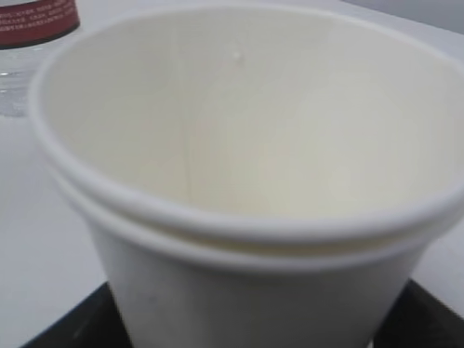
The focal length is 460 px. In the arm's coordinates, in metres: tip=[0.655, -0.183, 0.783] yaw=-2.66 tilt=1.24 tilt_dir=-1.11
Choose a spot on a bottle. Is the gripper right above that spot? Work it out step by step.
Bottle: at (7, 34)
Going straight down, the gripper lands at: (251, 346)
Offset right in the picture: about -0.110 m
Offset up in the picture: about 0.137 m
Picture right, in the arm's axes = (cos(yaw), sin(yaw)) = (cos(-2.66), sin(-2.66)) = (-0.886, -0.463)
Picture up, in the arm's axes = (-sin(yaw), cos(yaw)) = (0.463, -0.886)
Move = offset right * picture right + offset up * picture up = -0.110 * (-0.886, -0.463) + 0.137 * (0.463, -0.886) = (0.161, -0.070) m
Goal = tip + move = (0.655, -0.183) + (0.161, -0.070) = (0.816, -0.253) m
Distance to move = sqrt(0.161^2 + (-0.070)^2) = 0.176 m
Lined up (within 0.02 m)? 0.176 >= 0.02, so no
